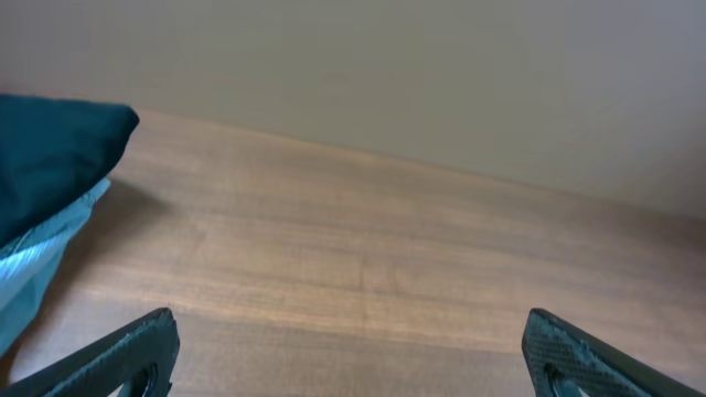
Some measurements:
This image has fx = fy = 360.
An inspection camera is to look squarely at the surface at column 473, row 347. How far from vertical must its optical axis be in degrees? 0 degrees
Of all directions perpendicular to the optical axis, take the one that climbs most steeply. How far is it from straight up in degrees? 30 degrees
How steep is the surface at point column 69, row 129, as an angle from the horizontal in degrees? 21 degrees
